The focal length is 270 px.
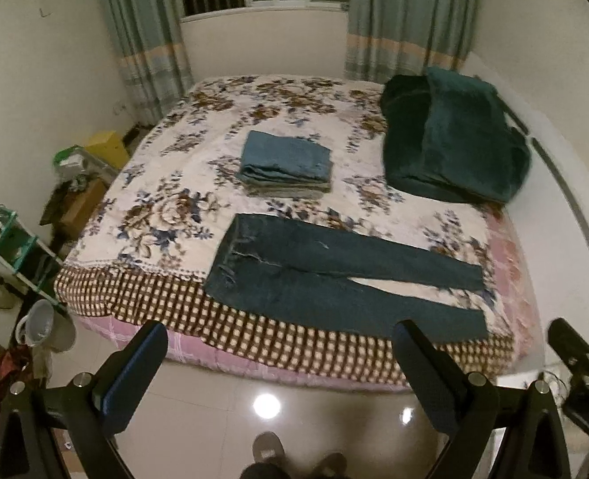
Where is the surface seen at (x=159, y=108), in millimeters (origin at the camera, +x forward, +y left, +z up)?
(1980, 1198, 1182)

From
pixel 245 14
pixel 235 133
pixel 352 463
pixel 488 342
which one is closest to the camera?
pixel 488 342

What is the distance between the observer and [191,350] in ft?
2.240

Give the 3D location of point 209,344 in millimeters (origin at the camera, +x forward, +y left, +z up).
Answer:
(664, 228, -284)

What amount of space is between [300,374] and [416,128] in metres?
0.970

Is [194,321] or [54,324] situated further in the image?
[54,324]

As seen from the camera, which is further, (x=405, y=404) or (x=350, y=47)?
(x=350, y=47)

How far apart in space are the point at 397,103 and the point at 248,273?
965mm

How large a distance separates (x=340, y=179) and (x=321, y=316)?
21.73 inches

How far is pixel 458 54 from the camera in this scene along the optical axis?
1283mm

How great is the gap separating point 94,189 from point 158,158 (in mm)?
748

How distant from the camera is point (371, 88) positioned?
4.846 ft

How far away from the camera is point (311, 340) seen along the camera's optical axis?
665mm

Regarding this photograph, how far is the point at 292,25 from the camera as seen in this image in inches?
57.38

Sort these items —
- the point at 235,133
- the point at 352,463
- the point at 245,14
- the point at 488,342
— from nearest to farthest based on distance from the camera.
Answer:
the point at 488,342 → the point at 352,463 → the point at 235,133 → the point at 245,14

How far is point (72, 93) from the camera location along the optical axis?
1.237 meters

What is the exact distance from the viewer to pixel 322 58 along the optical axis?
64.23 inches

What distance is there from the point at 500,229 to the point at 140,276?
1398mm

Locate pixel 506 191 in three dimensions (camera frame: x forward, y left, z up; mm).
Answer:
(790, -824, 183)

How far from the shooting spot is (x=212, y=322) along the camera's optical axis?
0.689 m

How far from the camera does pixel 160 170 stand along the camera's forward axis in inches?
41.48

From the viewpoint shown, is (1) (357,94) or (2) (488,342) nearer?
(2) (488,342)

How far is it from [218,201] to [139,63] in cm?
175.8
